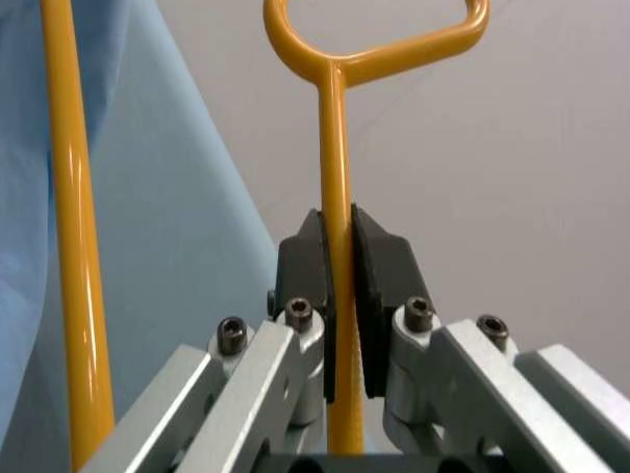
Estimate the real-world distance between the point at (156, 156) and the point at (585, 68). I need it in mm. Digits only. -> 875
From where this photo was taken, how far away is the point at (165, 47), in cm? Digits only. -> 66.6
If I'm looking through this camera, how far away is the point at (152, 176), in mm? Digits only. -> 595
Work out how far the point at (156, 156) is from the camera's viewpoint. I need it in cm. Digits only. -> 60.2
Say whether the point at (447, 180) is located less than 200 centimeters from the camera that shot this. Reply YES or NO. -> YES
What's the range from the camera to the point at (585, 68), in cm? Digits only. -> 71.7
